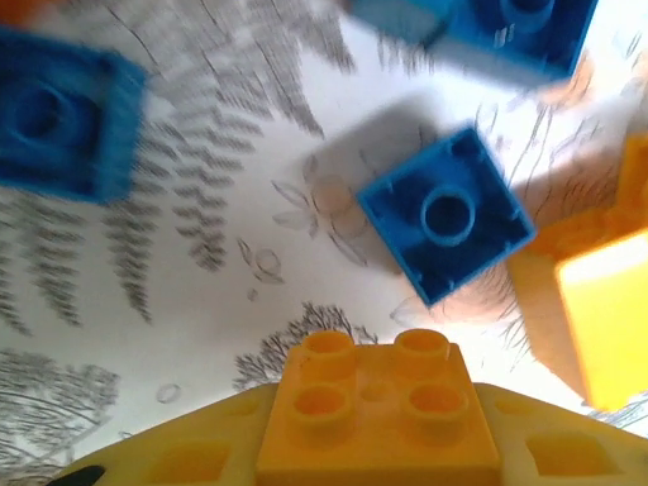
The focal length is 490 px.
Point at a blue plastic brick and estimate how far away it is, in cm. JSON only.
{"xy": [49, 109], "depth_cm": 10.4}
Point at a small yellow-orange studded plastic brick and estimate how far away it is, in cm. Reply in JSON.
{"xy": [372, 423], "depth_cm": 7.2}
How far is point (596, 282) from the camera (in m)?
0.11
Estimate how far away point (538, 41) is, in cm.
11.5
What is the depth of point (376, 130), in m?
0.13
